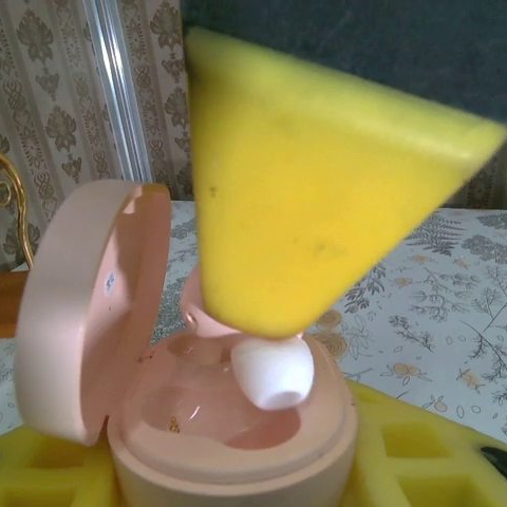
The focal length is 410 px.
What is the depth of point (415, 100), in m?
0.040
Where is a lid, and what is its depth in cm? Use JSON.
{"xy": [93, 290], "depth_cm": 4.8}
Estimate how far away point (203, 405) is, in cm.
6.0
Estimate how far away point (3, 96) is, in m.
0.570
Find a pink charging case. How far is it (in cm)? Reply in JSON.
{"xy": [191, 444], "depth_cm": 5.4}
